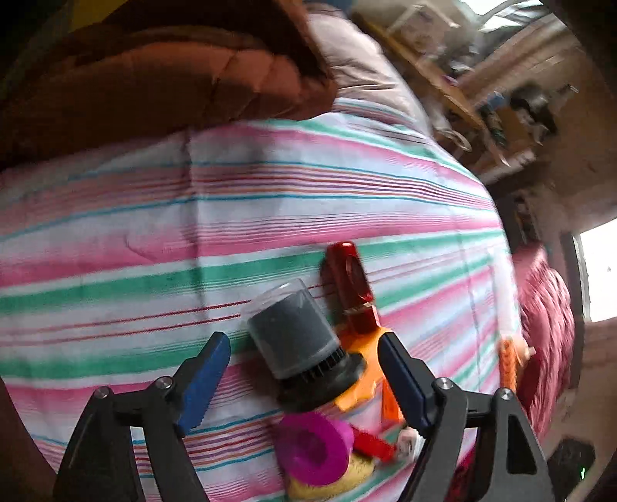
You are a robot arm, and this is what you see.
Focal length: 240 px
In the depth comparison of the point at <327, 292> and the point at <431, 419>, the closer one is the point at <431, 419>.
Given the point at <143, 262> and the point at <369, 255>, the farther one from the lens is the point at <369, 255>.
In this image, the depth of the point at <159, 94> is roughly 10.1 centimeters.
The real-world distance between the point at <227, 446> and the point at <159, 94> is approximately 23.5 centimeters.
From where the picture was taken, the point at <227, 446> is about 11.9 centimeters away.
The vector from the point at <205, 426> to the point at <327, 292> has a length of 12.9 centimeters.
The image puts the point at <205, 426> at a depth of 11.7 centimeters.
